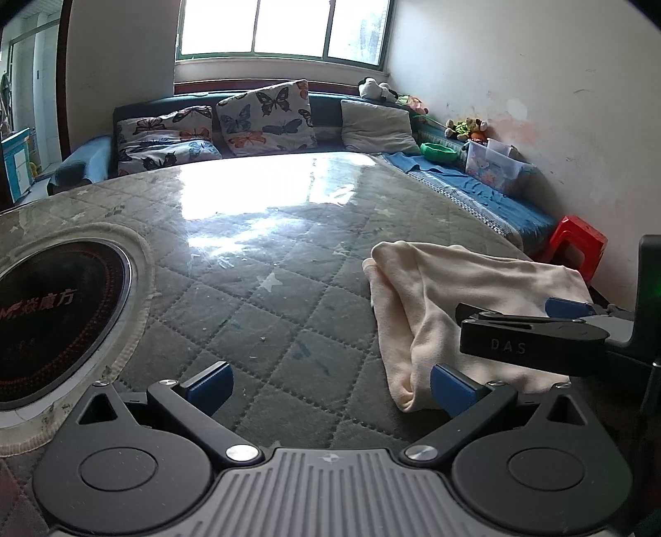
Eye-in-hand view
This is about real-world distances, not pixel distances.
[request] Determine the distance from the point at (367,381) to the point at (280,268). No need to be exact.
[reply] 13 centimetres.
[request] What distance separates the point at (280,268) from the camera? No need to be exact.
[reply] 27 centimetres.
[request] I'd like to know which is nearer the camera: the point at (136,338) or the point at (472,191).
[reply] The point at (136,338).
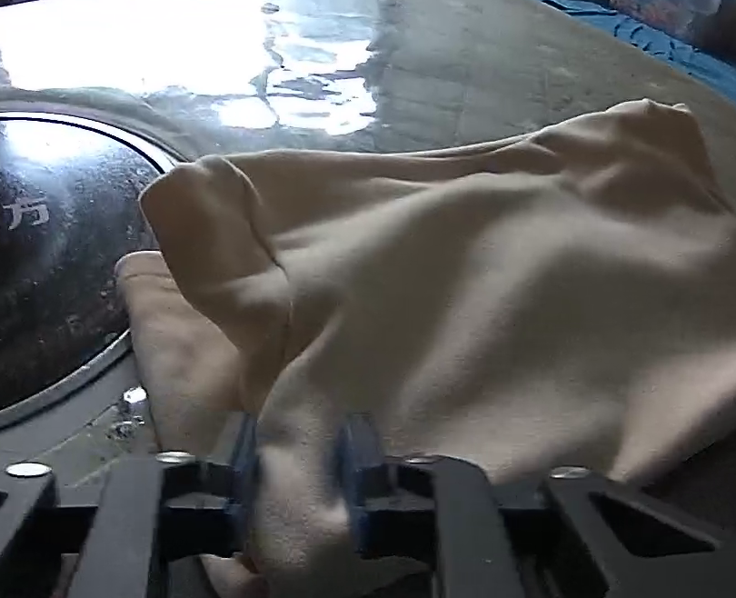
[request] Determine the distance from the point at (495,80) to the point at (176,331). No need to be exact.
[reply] 33 centimetres.
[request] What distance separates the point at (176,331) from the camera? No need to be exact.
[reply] 20 centimetres.
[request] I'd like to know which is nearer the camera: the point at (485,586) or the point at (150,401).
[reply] The point at (485,586).
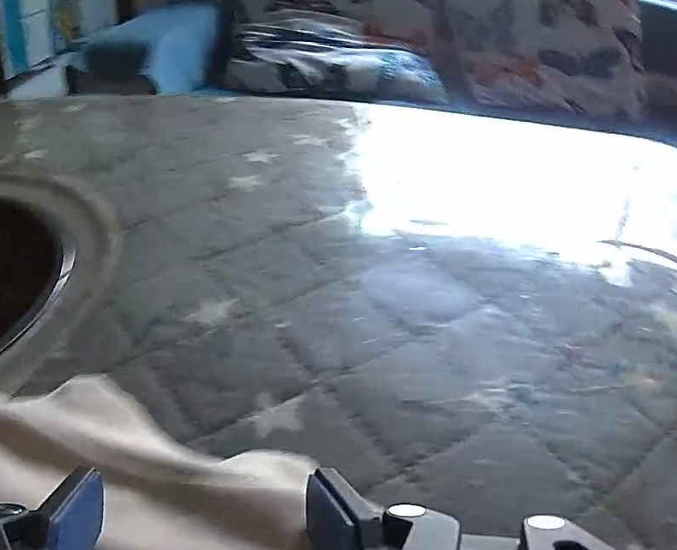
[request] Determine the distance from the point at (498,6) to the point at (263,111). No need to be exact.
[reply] 146 centimetres.
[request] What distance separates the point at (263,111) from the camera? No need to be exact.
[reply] 53 centimetres.
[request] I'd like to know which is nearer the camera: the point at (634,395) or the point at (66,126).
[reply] The point at (634,395).
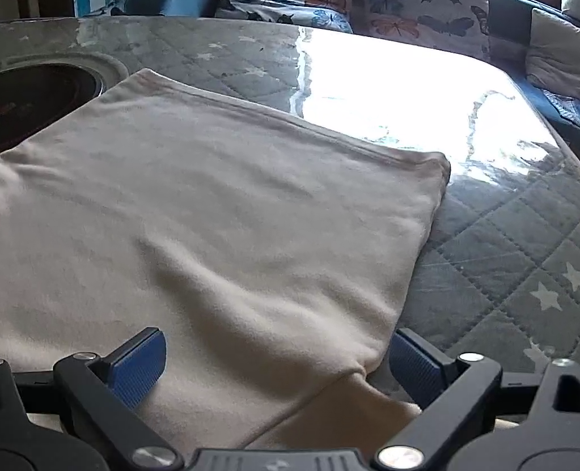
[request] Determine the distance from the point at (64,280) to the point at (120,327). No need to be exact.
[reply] 4 centimetres.
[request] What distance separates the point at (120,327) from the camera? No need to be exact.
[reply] 17 centimetres.
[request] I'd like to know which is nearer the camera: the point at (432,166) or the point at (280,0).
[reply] The point at (432,166).
